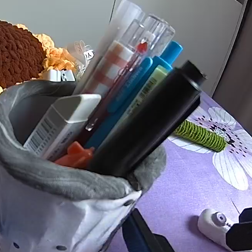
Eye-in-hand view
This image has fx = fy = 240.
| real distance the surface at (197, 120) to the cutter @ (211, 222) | 8.6 inches. |
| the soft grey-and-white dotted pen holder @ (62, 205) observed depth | 2.5 inches. |
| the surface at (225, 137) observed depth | 14.9 inches. |
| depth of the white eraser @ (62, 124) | 3.3 inches. |
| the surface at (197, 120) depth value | 15.0 inches. |
